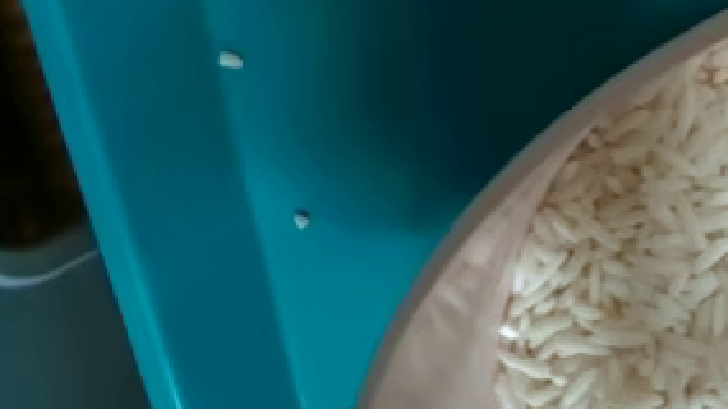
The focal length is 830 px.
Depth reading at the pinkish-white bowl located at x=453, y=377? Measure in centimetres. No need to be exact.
10 cm.
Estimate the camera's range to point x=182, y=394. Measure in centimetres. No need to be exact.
12 cm.
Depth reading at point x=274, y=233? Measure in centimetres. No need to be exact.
12 cm.
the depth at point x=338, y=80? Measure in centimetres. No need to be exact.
11 cm.
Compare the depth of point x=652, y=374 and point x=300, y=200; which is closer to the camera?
Point x=652, y=374.
